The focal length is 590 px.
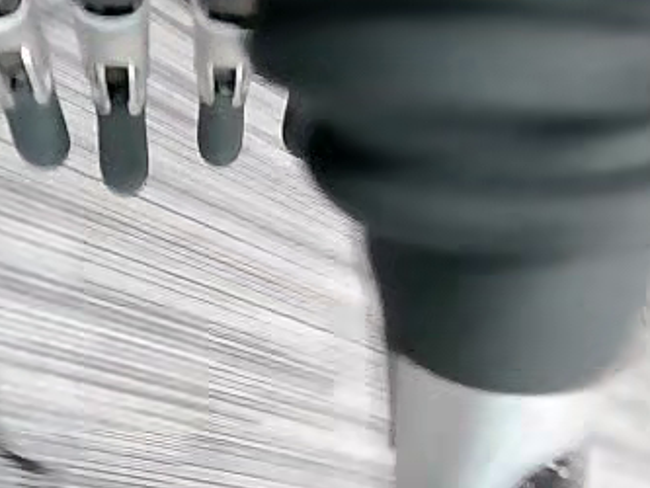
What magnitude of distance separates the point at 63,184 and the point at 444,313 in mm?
558

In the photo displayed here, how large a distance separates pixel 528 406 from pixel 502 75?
0.143 feet

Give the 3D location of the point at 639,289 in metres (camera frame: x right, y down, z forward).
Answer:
(0.035, 0.005, 0.074)

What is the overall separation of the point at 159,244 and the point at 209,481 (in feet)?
0.931

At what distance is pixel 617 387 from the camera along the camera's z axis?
3.728 ft

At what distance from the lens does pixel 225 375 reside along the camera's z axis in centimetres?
67.2

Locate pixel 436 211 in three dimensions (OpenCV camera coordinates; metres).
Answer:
(0.011, -0.003, 0.066)

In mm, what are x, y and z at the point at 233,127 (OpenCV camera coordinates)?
(-23, -29, 148)

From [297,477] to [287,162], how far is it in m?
0.391

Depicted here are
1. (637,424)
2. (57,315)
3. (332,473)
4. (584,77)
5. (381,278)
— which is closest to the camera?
(584,77)

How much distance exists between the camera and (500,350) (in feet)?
0.248

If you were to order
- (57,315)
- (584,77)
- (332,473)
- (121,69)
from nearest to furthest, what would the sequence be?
(584,77) → (121,69) → (57,315) → (332,473)

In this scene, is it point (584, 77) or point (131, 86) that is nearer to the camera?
point (584, 77)

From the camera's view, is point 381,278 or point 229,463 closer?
point 381,278

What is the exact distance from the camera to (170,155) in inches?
24.84

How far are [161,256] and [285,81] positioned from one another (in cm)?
58.7

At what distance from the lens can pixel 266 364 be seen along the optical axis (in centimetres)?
70.4

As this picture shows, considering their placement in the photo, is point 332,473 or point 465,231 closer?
point 465,231

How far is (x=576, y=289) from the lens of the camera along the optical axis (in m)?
0.071

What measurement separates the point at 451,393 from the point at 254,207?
62.5 centimetres

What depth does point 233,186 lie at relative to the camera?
67.8 centimetres

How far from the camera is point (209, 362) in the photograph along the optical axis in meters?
0.662

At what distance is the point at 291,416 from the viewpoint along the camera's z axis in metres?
0.724
